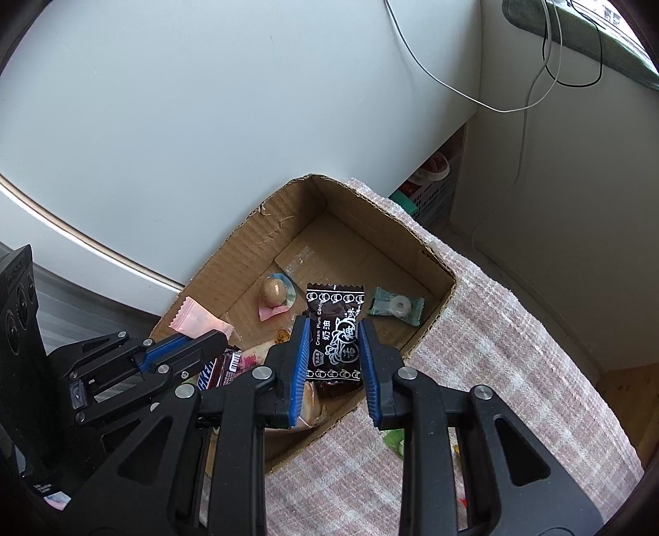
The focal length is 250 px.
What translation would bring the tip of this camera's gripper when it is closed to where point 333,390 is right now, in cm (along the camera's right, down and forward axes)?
(0.1, 6.8, 5.6)

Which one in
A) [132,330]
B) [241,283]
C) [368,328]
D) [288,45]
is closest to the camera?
[368,328]

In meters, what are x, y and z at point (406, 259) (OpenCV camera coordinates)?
(0.063, -0.001, 0.206)

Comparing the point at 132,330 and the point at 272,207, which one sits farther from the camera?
the point at 132,330

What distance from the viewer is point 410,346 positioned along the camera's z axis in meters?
0.152

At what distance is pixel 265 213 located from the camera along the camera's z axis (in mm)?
231

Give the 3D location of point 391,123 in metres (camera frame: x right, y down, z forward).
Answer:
(0.080, -0.181, 0.293)

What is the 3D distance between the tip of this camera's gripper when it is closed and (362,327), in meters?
0.023

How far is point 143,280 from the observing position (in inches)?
7.42

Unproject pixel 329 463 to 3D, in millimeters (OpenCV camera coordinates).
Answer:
(-1, 183, 176)

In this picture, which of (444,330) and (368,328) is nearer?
(368,328)

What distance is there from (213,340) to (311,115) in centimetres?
20.8

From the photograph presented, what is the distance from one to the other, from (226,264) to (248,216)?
0.166 feet

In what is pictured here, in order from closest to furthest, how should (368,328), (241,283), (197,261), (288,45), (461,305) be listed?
1. (368,328)
2. (288,45)
3. (461,305)
4. (197,261)
5. (241,283)

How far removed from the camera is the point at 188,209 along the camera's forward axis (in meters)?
0.191

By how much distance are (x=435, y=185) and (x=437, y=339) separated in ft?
1.670

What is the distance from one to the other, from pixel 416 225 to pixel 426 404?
0.669 ft

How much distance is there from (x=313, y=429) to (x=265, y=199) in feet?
0.704

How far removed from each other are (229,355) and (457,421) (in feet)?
0.588

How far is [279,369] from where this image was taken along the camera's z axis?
0.083 metres

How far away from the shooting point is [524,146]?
0.382 m

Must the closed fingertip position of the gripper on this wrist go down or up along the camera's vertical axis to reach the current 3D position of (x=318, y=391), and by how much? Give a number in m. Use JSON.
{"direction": "down", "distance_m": 0.070}

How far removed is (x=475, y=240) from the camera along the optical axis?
80.7cm

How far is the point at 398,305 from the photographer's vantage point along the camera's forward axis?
0.676ft

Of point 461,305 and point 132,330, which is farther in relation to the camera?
point 132,330

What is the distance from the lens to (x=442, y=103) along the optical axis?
0.333 metres

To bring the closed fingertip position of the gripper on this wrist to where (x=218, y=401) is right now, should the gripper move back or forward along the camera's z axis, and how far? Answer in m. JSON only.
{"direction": "back", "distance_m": 0.062}
